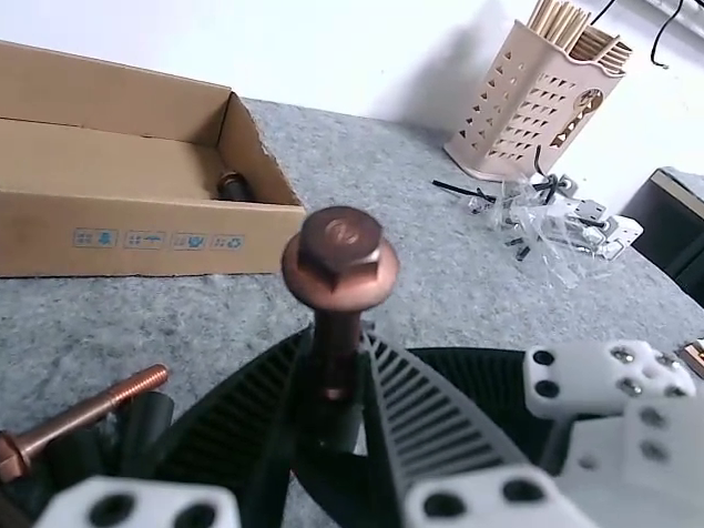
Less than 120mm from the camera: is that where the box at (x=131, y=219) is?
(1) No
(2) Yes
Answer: (1) No
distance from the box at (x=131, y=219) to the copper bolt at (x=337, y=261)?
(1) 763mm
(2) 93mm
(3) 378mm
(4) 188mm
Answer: (4) 188mm
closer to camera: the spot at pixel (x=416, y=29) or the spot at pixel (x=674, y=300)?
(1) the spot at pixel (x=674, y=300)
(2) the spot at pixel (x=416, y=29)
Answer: (1) the spot at pixel (x=674, y=300)
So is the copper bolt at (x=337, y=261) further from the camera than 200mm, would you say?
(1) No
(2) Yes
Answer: (1) No
